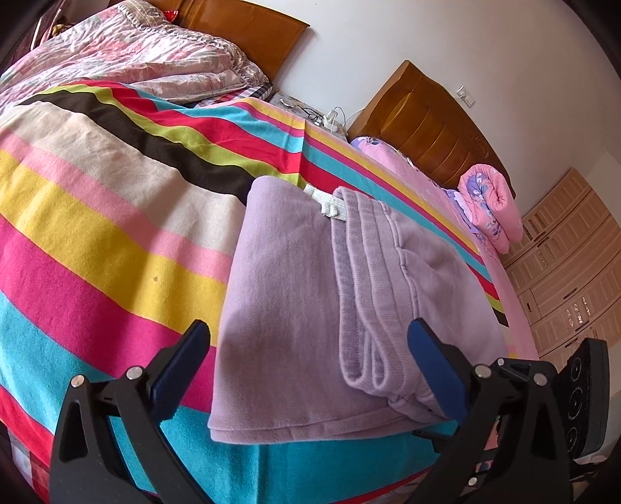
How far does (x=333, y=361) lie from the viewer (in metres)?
0.139

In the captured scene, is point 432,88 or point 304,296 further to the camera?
point 432,88

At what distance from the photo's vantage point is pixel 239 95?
85.3 centimetres

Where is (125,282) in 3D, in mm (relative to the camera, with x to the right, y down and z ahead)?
(-116, 17, 119)

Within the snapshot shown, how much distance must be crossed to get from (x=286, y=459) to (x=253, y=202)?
0.629ft

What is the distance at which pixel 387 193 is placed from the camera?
0.440 metres

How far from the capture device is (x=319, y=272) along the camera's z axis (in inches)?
6.75

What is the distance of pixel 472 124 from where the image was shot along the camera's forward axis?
1283 millimetres

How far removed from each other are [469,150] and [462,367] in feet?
6.420

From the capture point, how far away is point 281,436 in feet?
0.314

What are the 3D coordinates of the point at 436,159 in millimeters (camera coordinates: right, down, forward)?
(909, -688, 1444)

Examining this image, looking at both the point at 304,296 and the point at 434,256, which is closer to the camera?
the point at 304,296

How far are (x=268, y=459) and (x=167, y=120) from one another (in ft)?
1.201

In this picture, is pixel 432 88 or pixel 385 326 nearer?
pixel 385 326

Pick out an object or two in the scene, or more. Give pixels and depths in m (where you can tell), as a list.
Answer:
- ribbed waistband (360, 271): 0.178 m
- striped blanket (97, 232)
- white drawstring (328, 204): 0.213 m
- rolled pink quilt (493, 205): 1.216 m

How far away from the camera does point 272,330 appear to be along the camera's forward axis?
5.15 inches

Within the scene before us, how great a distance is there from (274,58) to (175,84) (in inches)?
32.05

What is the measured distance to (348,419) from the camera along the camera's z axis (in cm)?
11.8
